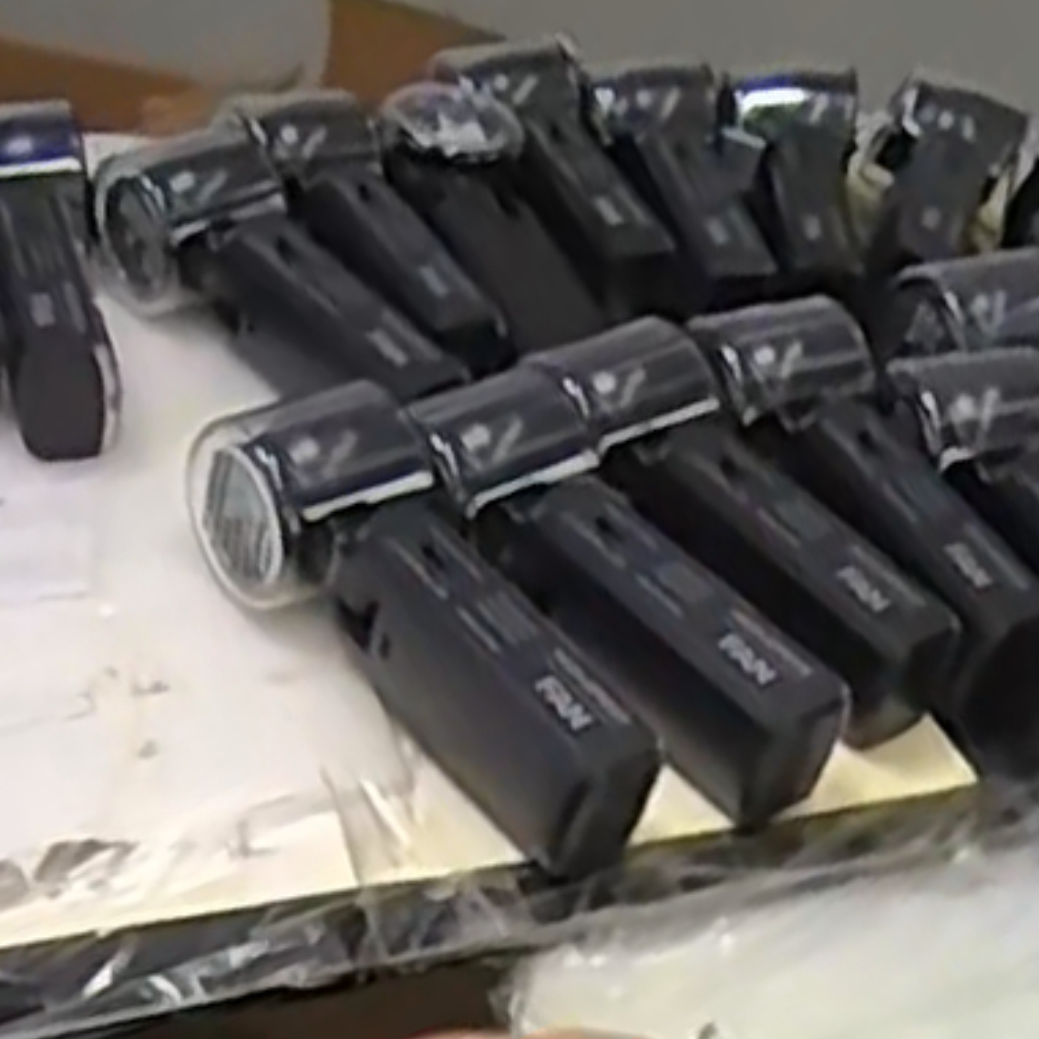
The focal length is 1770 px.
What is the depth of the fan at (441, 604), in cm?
49.0
